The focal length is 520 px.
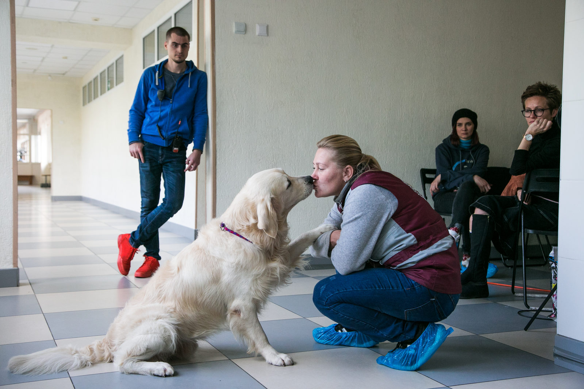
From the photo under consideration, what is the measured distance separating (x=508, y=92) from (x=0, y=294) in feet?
14.6

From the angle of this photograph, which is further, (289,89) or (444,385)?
(289,89)

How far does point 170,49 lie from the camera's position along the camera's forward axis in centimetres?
382

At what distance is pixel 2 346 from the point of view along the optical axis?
7.33ft

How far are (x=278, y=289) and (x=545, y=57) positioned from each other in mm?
4103

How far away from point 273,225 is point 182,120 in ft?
6.97

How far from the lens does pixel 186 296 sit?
6.52ft

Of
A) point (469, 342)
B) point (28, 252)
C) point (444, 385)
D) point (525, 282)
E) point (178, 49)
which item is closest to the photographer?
point (444, 385)

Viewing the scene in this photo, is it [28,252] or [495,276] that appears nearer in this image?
[495,276]

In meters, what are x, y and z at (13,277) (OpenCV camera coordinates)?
(-1.84, 0.55, 3.41)

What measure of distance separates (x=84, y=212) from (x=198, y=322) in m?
8.41

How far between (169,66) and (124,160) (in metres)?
5.49

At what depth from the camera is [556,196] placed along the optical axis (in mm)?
2977

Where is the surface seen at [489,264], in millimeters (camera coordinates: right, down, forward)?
(1586, 560, 4145)

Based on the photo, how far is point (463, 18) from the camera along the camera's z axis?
4621 mm

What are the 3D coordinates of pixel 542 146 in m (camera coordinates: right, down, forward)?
(1.54, -0.30, 3.16)

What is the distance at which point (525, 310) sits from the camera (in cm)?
289

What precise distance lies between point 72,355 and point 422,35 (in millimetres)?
3794

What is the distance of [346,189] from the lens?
2141mm

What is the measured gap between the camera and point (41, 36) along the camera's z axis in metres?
8.48

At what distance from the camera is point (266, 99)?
160 inches

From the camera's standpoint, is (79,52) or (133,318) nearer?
(133,318)

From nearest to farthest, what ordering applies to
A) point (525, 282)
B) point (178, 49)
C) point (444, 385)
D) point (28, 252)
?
point (444, 385) < point (525, 282) < point (178, 49) < point (28, 252)
